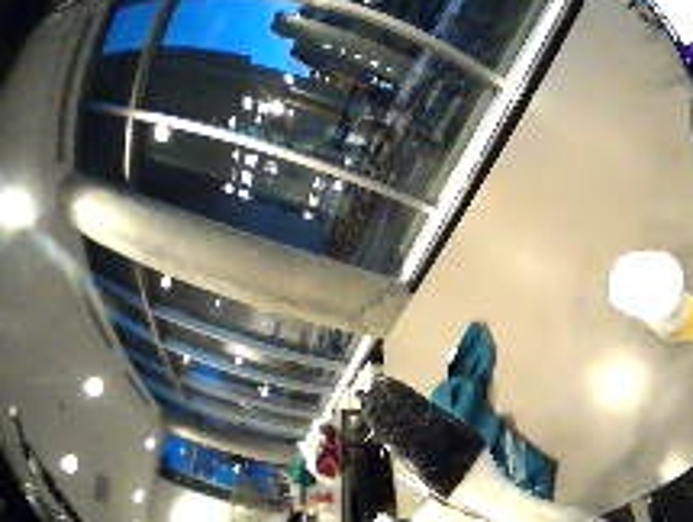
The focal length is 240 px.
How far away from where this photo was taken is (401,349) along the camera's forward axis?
1.05 metres

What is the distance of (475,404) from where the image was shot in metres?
0.44

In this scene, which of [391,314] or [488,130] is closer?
[488,130]

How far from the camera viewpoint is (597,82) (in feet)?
1.01

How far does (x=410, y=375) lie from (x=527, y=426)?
58.0 cm

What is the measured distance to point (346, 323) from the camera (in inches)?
83.03

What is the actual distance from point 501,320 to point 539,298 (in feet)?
0.42

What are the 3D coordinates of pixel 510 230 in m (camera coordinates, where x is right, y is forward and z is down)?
(0.455, 0.578, -0.091)

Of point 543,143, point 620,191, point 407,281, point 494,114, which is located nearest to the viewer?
point 620,191

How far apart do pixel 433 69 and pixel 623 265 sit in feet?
7.61

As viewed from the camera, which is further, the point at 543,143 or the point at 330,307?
the point at 330,307

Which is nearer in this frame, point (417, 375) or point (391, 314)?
point (417, 375)

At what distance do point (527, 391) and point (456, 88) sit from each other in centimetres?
230.5

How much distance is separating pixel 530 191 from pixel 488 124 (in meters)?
1.53

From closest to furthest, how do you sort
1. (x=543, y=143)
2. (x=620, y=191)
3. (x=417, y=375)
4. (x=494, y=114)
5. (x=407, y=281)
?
1. (x=620, y=191)
2. (x=543, y=143)
3. (x=417, y=375)
4. (x=494, y=114)
5. (x=407, y=281)

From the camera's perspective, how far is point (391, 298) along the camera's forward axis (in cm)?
209.7

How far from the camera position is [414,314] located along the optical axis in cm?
103.6

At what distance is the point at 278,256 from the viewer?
6.474 ft

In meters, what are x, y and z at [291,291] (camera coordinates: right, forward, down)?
(-0.437, 1.953, 0.237)

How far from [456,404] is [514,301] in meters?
0.29

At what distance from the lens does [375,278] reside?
2.19m

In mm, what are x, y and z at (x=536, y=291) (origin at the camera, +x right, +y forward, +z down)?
(417, 432, 70)

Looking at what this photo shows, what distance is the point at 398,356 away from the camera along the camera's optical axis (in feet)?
3.51
